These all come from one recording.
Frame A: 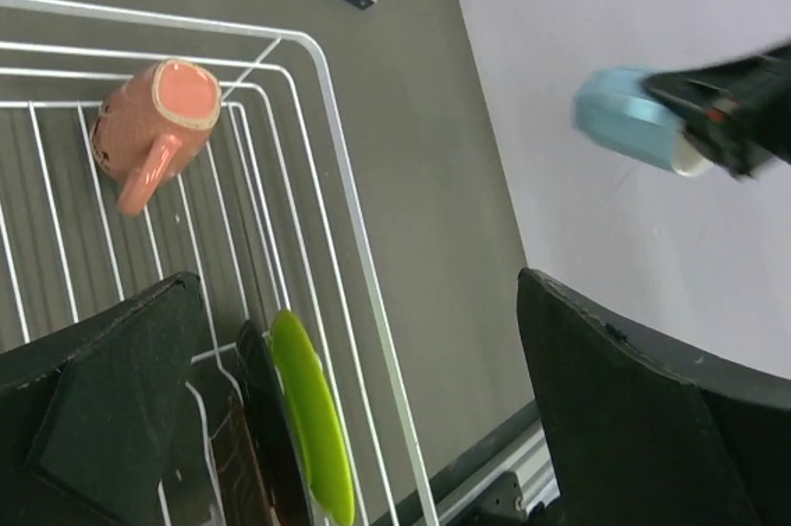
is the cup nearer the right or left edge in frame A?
left
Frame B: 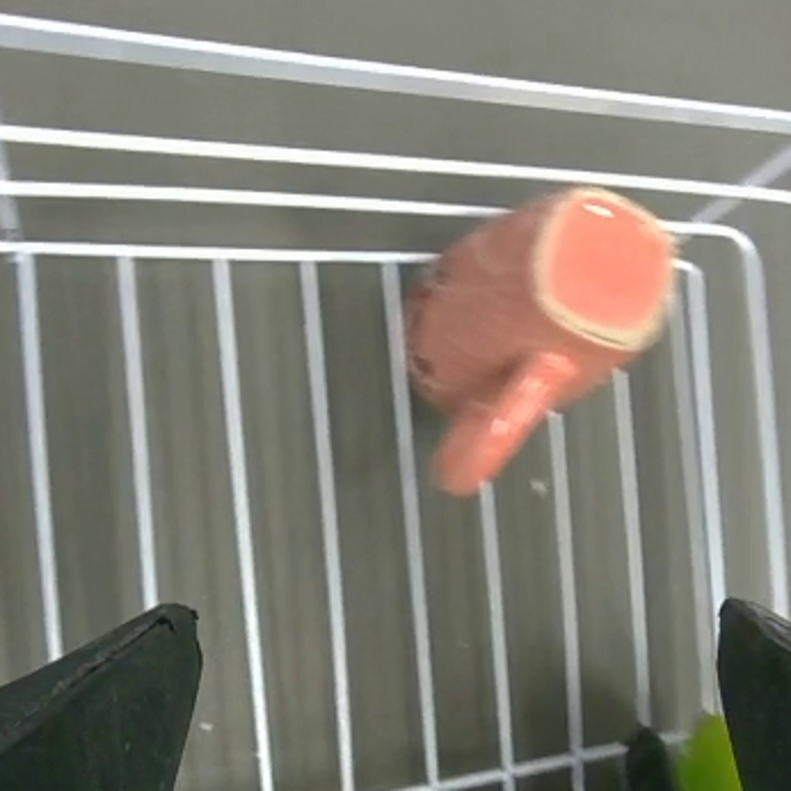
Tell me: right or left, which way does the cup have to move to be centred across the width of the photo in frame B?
left
